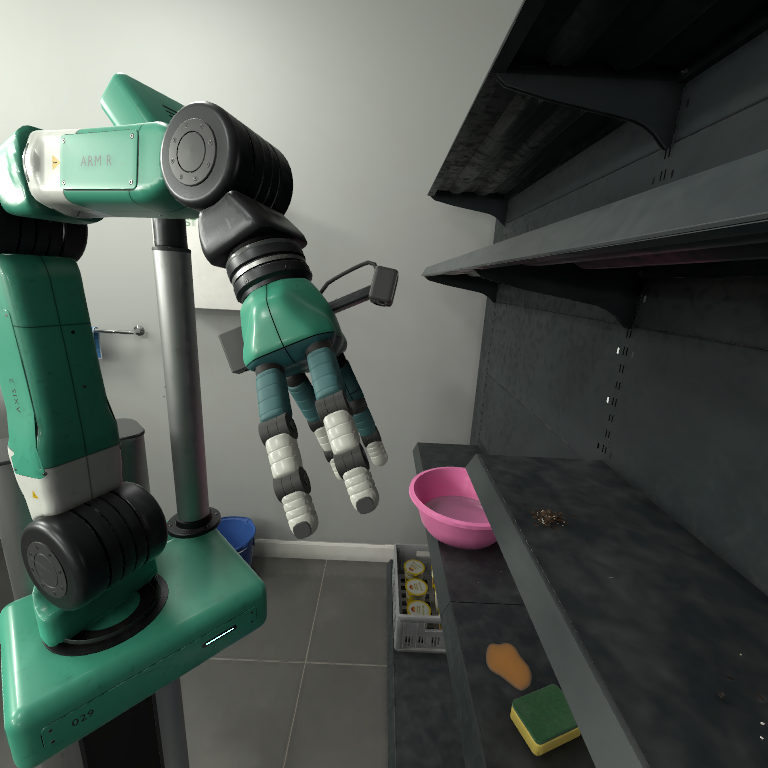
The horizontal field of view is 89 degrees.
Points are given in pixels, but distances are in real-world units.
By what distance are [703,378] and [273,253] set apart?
1.985 feet

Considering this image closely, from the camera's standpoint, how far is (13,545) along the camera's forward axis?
0.526m

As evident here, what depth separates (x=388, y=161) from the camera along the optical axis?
1.589 m

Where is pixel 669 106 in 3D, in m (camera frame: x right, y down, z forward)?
(0.458, -0.445, 0.621)

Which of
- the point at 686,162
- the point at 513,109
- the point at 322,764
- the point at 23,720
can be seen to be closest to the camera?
the point at 23,720

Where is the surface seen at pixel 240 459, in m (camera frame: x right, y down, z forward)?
(-0.716, 0.377, 1.930)

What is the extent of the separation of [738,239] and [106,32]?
7.121 ft

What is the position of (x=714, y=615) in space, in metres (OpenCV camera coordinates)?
(0.354, 0.248, 0.414)

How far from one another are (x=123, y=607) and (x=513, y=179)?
1460 mm

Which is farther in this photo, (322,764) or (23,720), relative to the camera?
(322,764)

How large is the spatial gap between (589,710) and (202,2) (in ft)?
7.280

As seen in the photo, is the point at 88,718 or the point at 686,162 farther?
the point at 686,162

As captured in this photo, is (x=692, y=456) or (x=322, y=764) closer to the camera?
(x=692, y=456)

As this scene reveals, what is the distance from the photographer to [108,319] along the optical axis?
175.4 cm

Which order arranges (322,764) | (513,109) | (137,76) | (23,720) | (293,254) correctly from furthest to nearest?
1. (137,76)
2. (322,764)
3. (513,109)
4. (23,720)
5. (293,254)

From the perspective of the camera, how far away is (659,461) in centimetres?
62.6

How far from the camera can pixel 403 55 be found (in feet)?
4.906

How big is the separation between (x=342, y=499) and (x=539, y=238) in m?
1.793

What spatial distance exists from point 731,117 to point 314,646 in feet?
6.321

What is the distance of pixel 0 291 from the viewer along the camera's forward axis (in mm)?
393

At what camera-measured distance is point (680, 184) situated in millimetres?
218

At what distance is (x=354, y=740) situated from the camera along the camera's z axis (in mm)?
1259

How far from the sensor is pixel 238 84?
4.988 ft
